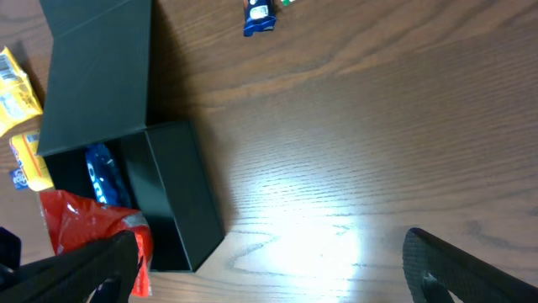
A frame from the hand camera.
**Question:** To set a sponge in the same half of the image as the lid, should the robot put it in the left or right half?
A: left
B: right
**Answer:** A: left

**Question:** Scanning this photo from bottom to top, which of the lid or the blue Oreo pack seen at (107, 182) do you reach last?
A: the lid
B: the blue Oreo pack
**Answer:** A: the lid

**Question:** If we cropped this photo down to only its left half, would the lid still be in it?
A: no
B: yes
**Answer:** B: yes

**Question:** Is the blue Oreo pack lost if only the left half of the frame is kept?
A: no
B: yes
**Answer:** A: no

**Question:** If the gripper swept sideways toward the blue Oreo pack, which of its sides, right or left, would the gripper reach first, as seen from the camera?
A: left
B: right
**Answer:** B: right

